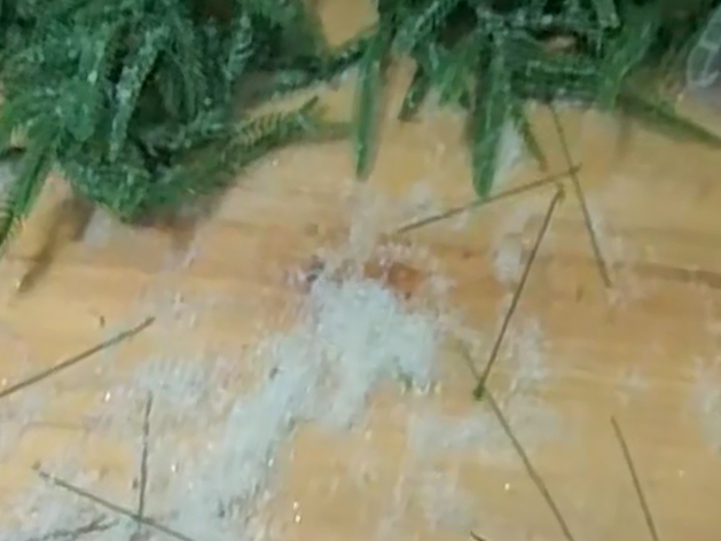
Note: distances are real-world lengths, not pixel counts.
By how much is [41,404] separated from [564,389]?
7.93 inches

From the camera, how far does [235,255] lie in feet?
1.226

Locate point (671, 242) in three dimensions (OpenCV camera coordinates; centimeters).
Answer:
(13.0, -1.2, 38.9)

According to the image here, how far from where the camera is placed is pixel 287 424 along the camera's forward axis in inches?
13.51

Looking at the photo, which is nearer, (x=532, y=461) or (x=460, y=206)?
(x=532, y=461)

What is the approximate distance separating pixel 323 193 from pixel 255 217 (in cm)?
3.1

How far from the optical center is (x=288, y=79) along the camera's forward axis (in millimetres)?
407

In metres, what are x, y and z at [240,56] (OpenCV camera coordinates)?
(-0.051, -0.091, 0.387)

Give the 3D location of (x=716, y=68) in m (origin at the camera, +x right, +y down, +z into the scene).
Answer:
(0.154, -0.087, 0.400)

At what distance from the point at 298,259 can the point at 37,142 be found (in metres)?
0.113

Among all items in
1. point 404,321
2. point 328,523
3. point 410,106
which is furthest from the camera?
point 410,106

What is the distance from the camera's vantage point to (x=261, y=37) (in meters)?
0.400

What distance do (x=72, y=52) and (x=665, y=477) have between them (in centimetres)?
28.4

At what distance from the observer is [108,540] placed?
0.322m

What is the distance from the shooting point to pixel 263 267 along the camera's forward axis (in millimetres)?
372

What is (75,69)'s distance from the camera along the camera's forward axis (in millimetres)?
362

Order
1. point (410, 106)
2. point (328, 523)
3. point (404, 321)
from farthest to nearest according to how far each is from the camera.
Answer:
1. point (410, 106)
2. point (404, 321)
3. point (328, 523)

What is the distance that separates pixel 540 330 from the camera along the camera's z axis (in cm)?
36.8

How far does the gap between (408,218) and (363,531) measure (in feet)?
0.431

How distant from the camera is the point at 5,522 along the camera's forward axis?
324mm

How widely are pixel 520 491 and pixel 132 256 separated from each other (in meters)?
0.179

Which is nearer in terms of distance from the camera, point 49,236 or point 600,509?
point 600,509
